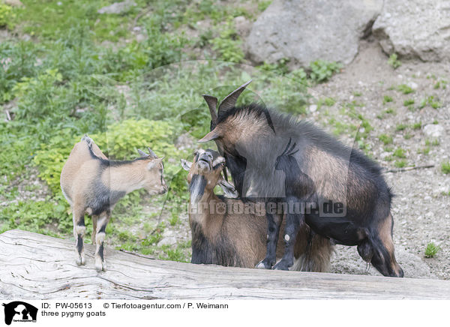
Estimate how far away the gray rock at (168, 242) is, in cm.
719.5
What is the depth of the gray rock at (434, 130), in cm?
891.4
